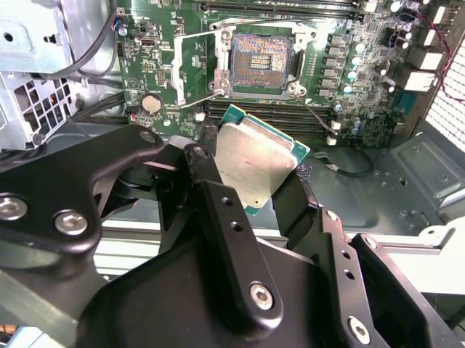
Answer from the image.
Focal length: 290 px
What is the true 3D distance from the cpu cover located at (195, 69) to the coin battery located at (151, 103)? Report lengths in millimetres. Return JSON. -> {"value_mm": 61}
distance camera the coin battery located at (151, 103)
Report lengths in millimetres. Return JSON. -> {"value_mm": 311}
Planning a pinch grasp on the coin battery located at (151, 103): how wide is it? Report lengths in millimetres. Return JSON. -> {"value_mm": 22}
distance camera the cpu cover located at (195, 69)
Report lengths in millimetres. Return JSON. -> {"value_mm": 294}
